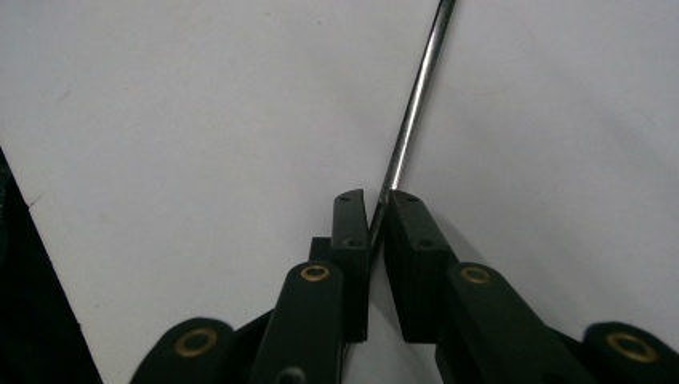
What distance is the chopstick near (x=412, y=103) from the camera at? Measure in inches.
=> I'd say 4.8 inches.
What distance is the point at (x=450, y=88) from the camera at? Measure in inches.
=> I'd say 4.8 inches.
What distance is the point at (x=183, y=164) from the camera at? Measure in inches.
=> I'd say 5.0 inches.
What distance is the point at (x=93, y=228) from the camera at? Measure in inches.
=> I'd say 4.9 inches.
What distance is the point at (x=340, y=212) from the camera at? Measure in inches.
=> I'd say 3.4 inches.
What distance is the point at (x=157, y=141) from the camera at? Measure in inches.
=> I'd say 5.2 inches.
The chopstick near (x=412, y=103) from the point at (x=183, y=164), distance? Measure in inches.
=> Around 3.4 inches.
